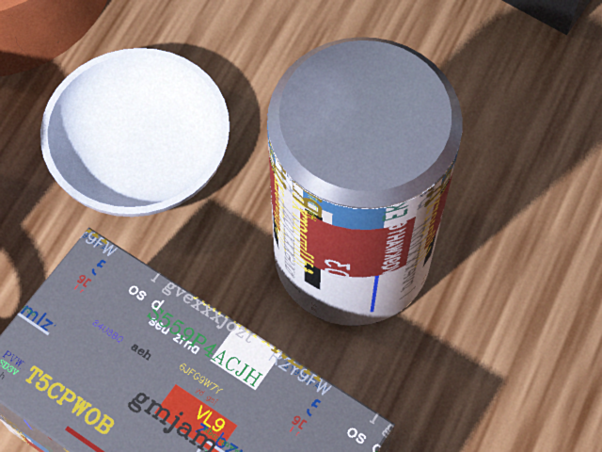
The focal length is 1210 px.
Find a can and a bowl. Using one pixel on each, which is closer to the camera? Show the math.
Can: pixel (359, 176), depth ≈ 39.5 cm
Bowl: pixel (134, 132), depth ≈ 53.7 cm
Comparison: 39.5 < 53.7
Closer to the camera: can
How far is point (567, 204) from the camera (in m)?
0.526
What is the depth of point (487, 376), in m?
0.494
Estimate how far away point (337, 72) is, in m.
0.412
